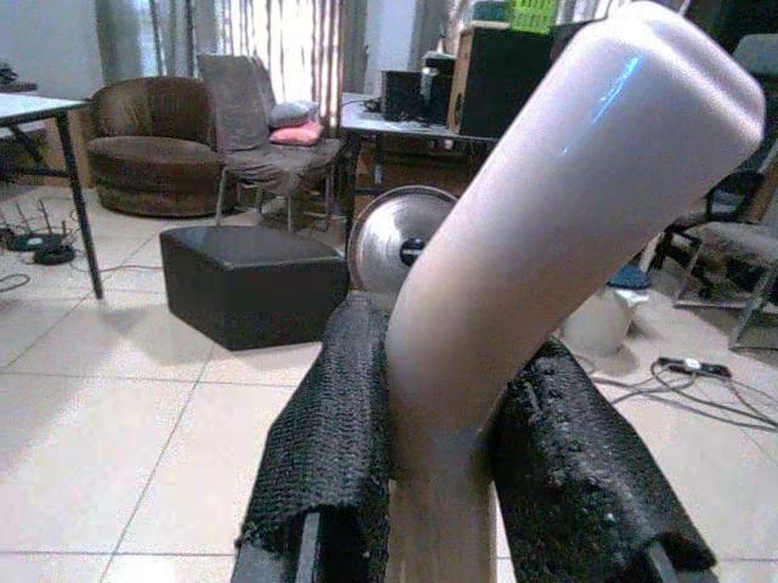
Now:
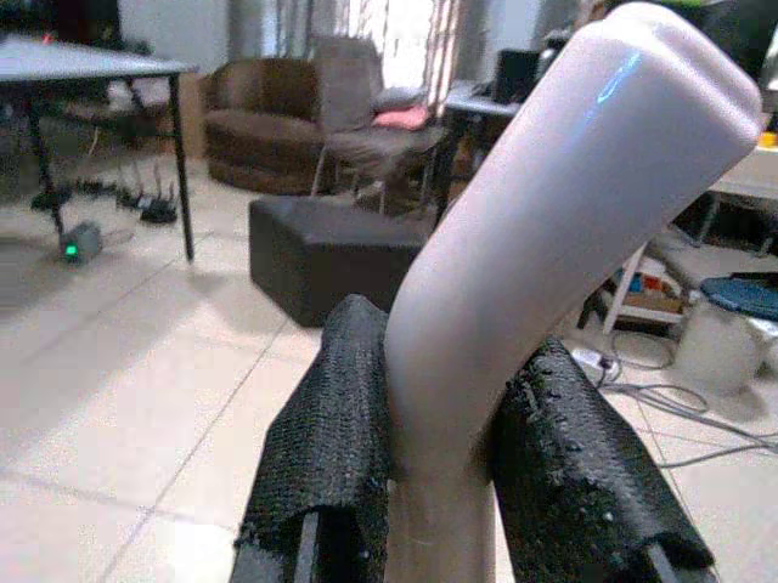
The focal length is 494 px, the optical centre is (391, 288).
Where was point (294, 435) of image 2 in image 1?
on the gripper
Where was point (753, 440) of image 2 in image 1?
[630, 389]
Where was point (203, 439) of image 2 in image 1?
[151, 474]
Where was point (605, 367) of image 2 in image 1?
hidden
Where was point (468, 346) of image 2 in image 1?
moved
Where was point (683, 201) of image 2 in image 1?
on the gripper
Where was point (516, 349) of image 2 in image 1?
on the gripper
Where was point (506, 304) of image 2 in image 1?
moved
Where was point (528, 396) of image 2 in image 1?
on the gripper
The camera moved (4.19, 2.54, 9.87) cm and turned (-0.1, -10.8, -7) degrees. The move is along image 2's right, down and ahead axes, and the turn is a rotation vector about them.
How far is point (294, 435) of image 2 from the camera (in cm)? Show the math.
Match in image 1: it moves with the camera, so can't triangulate
Depth ≈ 5.9 cm
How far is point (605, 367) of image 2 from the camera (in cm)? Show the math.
Match in image 1: hidden, so can't triangulate
Depth ≈ 134.6 cm
